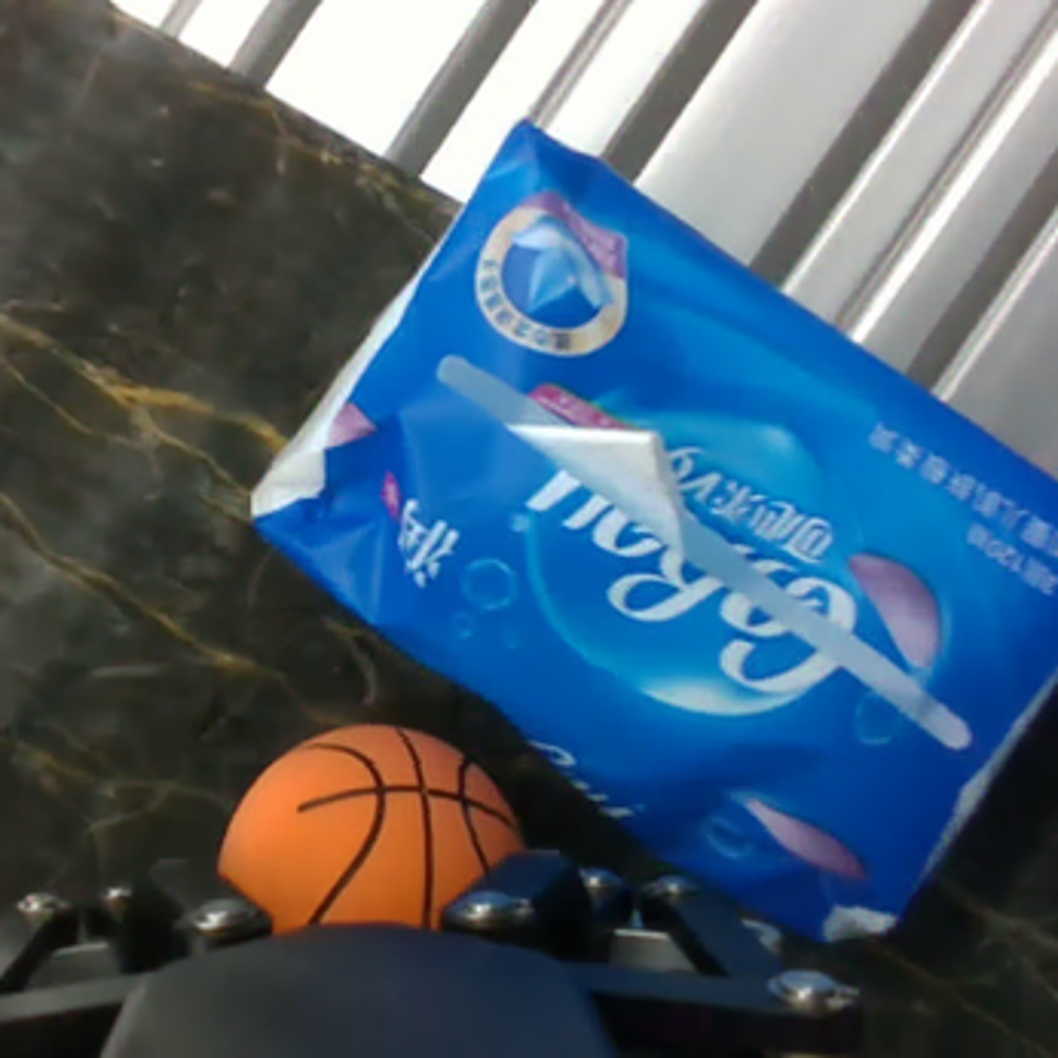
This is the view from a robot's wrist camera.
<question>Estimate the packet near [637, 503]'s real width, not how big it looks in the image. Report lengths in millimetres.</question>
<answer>95 millimetres or so.</answer>
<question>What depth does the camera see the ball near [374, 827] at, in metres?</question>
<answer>Close to 0.244 metres.</answer>
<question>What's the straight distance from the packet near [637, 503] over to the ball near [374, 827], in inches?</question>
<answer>Best guess: 2.9 inches.</answer>
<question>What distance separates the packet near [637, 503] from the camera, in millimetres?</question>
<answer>240 millimetres, roughly.</answer>
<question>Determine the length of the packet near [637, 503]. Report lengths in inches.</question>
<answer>5.4 inches, roughly.</answer>
